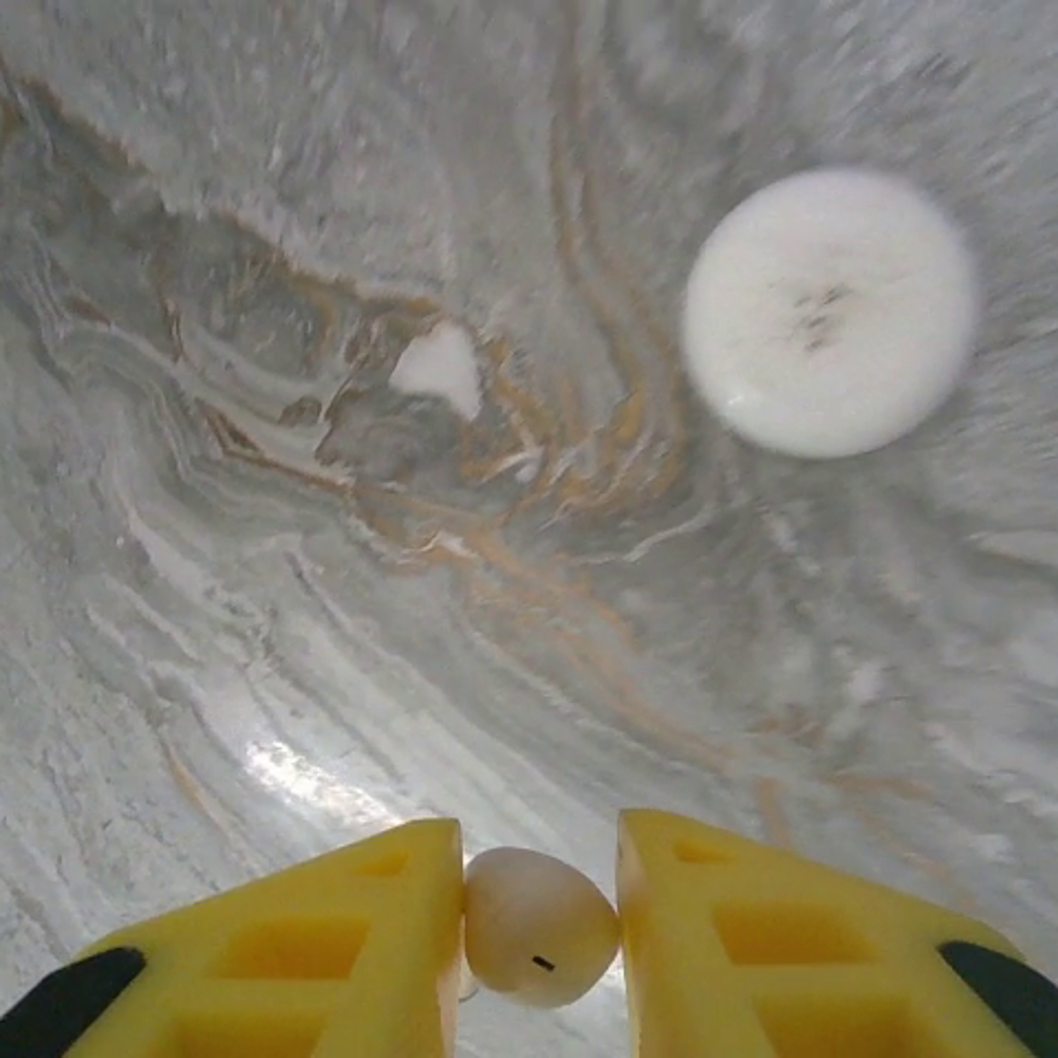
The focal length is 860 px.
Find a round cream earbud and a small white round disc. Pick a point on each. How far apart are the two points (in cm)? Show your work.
Round cream earbud: pixel (541, 926), depth ≈ 8.9 cm
Small white round disc: pixel (829, 320), depth ≈ 14.2 cm
Difference in the image plane ≈ 9.0 cm
Depth difference = 14.2 - 8.9 = 5.3 cm
Straight-line distance = √(difference in the image plane² + depth difference²) = √(9.0² + 5.3²) = 10.4 cm
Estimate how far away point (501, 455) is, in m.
0.18
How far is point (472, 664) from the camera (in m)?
0.18
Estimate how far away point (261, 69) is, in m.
0.20
